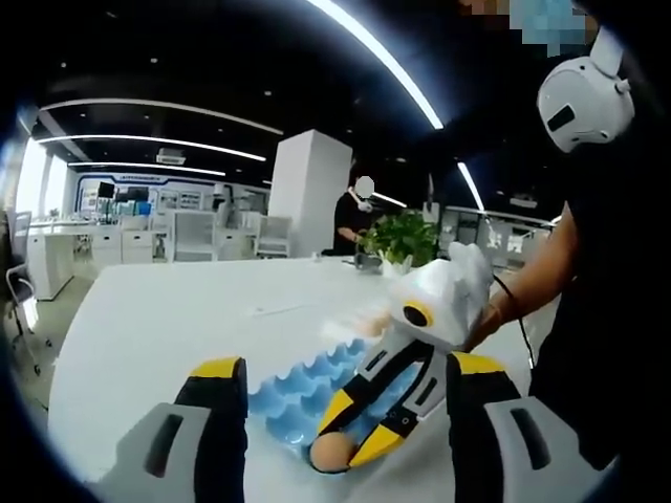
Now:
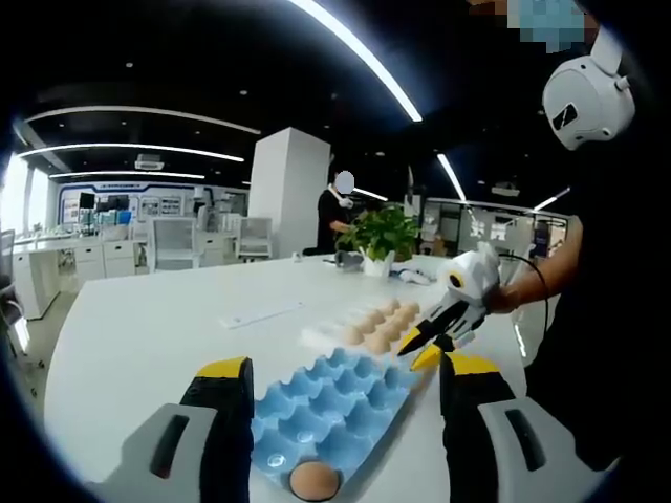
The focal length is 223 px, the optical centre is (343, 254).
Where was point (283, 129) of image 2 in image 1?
[306, 131]
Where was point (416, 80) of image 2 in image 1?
[438, 87]
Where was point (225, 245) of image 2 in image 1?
[244, 242]
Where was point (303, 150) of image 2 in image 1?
[325, 153]
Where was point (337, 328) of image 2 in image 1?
[356, 321]
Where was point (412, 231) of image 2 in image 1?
[431, 236]
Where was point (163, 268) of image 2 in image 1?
[181, 260]
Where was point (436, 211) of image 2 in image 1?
[454, 219]
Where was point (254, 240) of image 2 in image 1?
[273, 239]
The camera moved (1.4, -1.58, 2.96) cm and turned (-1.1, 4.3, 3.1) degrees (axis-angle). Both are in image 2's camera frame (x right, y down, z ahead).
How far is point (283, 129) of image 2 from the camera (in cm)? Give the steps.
Same point in image 1: (306, 131)
Lens distortion: too large to triangulate
Estimated depth: about 340.5 cm
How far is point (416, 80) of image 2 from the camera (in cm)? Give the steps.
Same point in image 1: (438, 87)
Lens distortion: too large to triangulate
Estimated depth: about 203.0 cm
